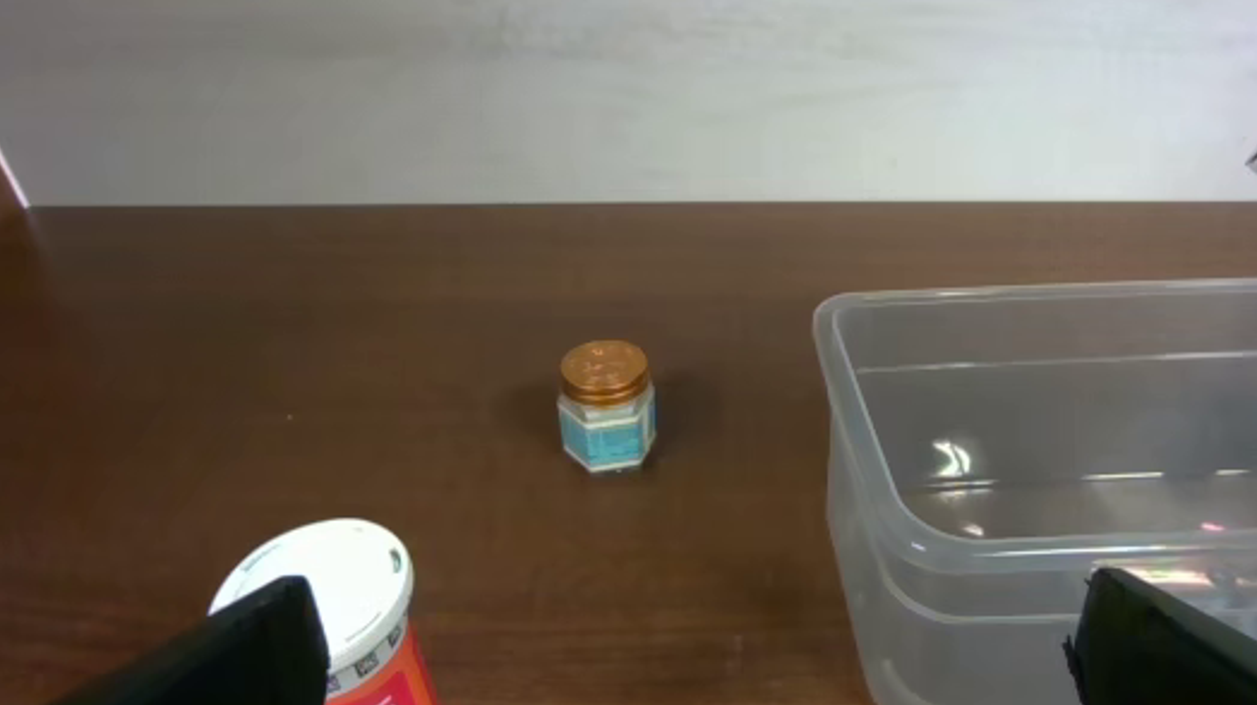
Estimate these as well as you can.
- From the camera's view, compared with the gold-lidded Tiger Balm jar, is the white cap @ (346, 552) right or left?
- Left
- Thinking about the gold-lidded Tiger Balm jar, would the white cap @ (346, 552) need to go farther away from the camera or closer to the camera to end up in the same spot?
- Farther
- Is the gold-lidded Tiger Balm jar too wide for the jaws at an opening of 1.7 centimetres? (Y/N)
- Y
- Relative to where the gold-lidded Tiger Balm jar is in the frame, is the white cap @ (346, 552) up or down?
- Down
